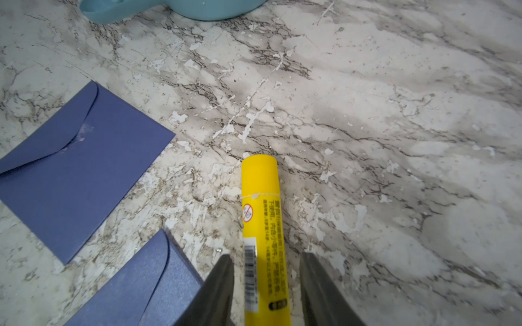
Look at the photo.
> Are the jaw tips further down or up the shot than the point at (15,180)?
down
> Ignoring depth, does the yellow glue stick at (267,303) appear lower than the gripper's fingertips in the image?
yes
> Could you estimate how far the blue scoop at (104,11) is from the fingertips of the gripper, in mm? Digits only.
236
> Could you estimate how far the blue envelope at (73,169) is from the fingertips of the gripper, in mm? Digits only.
168
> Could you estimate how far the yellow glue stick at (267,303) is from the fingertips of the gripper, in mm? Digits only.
15
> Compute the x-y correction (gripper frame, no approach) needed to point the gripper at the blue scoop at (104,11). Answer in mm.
left: 143, then up: 127
